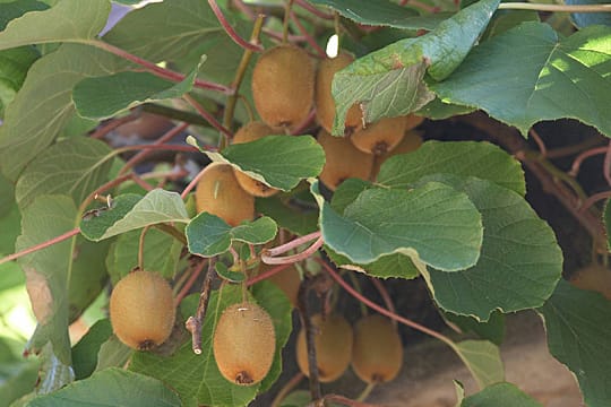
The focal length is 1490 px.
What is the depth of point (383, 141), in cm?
119.4
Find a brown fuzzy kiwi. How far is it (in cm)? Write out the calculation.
Pixel: (283, 86)
Opposite edges: (282, 127), (285, 45)
Size in pixels = sqrt((285 - 282)^2 + (127 - 45)^2) = 82 px
Actual size: about 6.5 cm
Distance = focal length * actual size / size in pixels = 1490 * 6.5 / 82 = 118.1 cm
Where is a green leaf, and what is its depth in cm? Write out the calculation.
Pixel: (405, 225)
Opposite edges: (321, 221), (480, 230)
Size in pixels = sqrt((480 - 321)^2 + (230 - 221)^2) = 159 px
Actual size: about 10.7 cm
Distance = focal length * actual size / size in pixels = 1490 * 10.7 / 159 = 100.3 cm
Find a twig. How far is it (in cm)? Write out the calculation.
Pixel: (200, 309)
Opposite edges: (194, 352), (213, 258)
Size in pixels = sqrt((213 - 194)^2 + (352 - 258)^2) = 96 px
Actual size: about 6.9 cm
Distance = focal length * actual size / size in pixels = 1490 * 6.9 / 96 = 107.1 cm
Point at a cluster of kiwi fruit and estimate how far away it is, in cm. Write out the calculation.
Pixel: (353, 348)
Opposite edges: (297, 345), (402, 351)
Size in pixels = sqrt((402 - 297)^2 + (351 - 345)^2) = 105 px
Actual size: about 9.8 cm
Distance = focal length * actual size / size in pixels = 1490 * 9.8 / 105 = 139.1 cm
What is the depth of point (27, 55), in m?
1.283
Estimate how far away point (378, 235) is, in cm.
99.6
